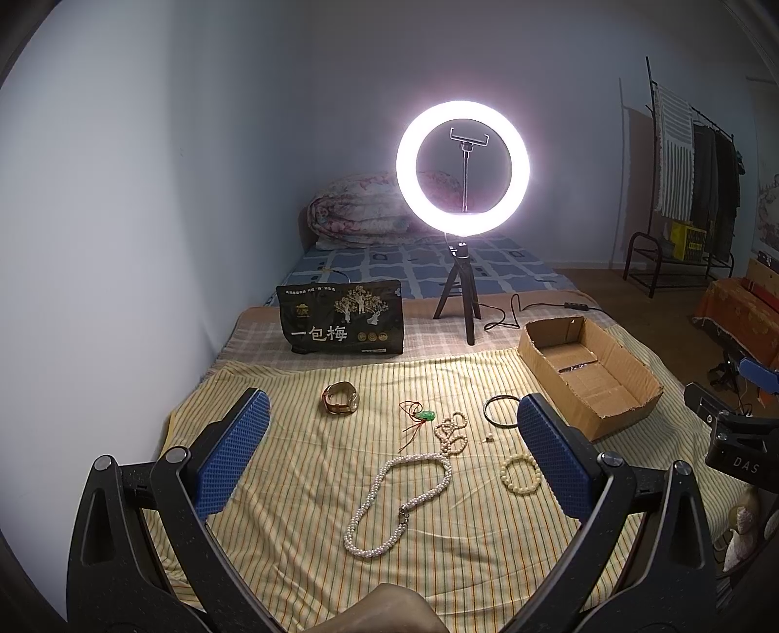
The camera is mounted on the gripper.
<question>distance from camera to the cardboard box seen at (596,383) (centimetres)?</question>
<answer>43.4 cm</answer>
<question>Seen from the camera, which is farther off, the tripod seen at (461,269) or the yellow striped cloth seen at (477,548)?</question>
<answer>the tripod</answer>
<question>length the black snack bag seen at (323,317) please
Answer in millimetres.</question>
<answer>237 mm</answer>
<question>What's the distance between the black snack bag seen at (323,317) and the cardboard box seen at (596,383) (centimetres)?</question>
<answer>52.7 cm</answer>
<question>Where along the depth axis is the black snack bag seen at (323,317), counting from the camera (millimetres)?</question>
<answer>560 mm</answer>
